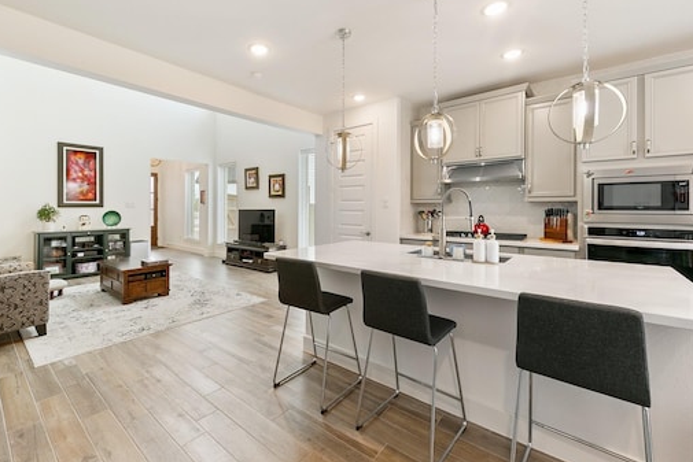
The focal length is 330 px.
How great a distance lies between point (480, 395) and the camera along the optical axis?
2047mm

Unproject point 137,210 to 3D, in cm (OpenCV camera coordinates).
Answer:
(-434, -44, 659)

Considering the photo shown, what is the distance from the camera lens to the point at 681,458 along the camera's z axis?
1.57 metres

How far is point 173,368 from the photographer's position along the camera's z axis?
2.59 meters

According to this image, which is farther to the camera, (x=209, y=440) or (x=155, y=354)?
(x=155, y=354)

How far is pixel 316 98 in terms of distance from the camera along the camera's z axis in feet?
13.5

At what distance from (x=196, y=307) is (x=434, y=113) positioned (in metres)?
3.48

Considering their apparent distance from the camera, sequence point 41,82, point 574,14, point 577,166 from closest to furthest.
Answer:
1. point 574,14
2. point 577,166
3. point 41,82

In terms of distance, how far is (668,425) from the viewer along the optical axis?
5.14ft

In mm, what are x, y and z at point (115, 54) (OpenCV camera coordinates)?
(-2004, -1536, 2652)

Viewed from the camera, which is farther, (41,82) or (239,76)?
(41,82)

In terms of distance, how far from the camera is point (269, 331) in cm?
339

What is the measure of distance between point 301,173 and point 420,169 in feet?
8.57

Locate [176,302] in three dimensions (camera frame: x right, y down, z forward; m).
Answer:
(-2.20, 0.90, 4.21)

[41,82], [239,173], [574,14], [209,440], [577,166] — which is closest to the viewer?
[209,440]

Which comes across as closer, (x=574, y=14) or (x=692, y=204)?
(x=574, y=14)

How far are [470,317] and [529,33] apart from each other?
2.30 metres

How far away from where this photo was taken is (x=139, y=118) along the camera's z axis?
6544 mm

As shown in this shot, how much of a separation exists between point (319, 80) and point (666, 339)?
11.0 ft

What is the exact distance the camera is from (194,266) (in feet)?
21.6

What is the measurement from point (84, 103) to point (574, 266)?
7697mm

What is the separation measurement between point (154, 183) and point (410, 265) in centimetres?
996

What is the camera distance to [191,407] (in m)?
2.12
